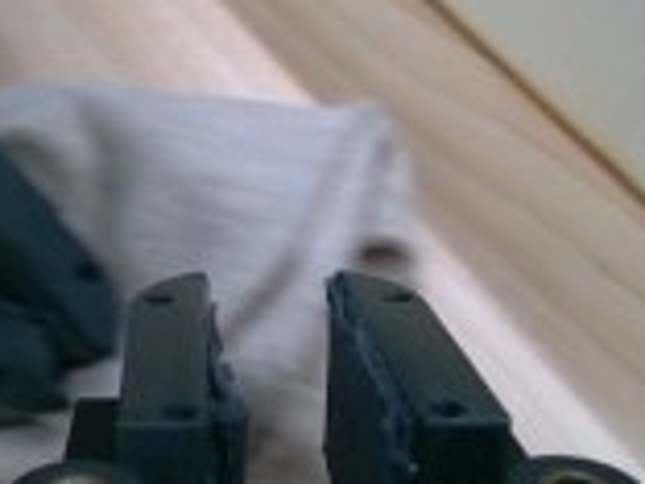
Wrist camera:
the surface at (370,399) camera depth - 0.074 m
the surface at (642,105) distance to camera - 0.177 m
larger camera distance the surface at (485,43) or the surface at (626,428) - The surface at (485,43)
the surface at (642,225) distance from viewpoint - 0.185 m
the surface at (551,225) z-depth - 0.181 m
